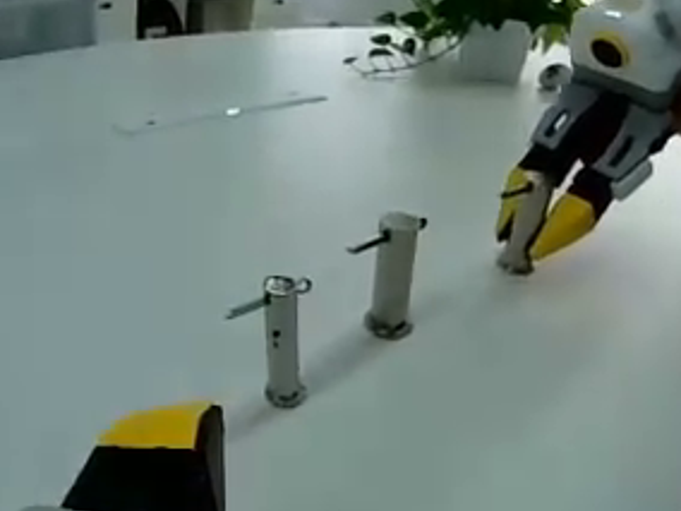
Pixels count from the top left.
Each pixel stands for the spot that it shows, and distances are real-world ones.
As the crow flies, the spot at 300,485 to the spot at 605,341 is 7.6 inches.
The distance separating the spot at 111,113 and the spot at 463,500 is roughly 22.1 inches.
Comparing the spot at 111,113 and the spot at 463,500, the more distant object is the spot at 111,113.
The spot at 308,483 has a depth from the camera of 7.4 inches.
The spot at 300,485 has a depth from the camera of 7.4 inches.
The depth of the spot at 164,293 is 11.2 inches.
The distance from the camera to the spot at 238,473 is 7.5 inches.
